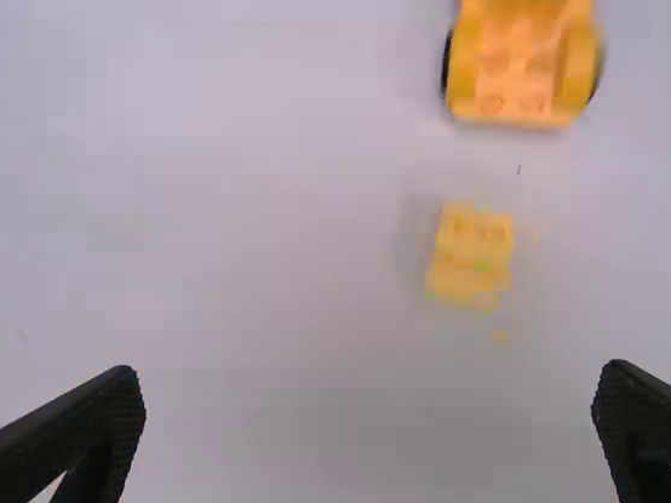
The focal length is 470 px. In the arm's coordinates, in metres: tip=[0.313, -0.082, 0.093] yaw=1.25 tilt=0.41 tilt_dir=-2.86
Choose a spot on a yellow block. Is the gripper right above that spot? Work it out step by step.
Yellow block: pixel (469, 256)
Spot straight below the gripper: (434, 260)
Offset right in the image ≈ 0.015 m
Offset up in the image ≈ 0.003 m
Image right, in the arm's axes = (cos(yaw), sin(yaw)) = (cos(1.25), sin(1.25)) = (0.315, 0.949)
Image up, in the arm's axes = (-sin(yaw), cos(yaw)) = (-0.949, 0.315)
Move = offset right · image right + offset up · image up = 0.015 · (0.315, 0.949) + 0.003 · (-0.949, 0.315) = (0.002, 0.015) m
Goal = tip + move = (0.313, -0.082) + (0.002, 0.015) = (0.315, -0.067) m
Distance to move = √(0.002² + 0.015²) = 0.015 m
Lined up (within 0.02 m)? 0.015 < 0.02, so yes
